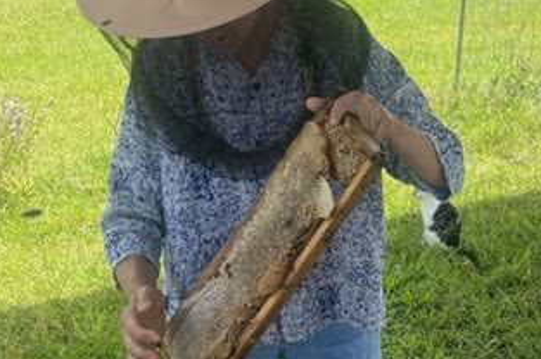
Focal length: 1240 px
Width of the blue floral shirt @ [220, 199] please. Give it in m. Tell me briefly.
Approximately 0.56 meters.
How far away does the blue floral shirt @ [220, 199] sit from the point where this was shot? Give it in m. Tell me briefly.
Close to 2.19 meters.
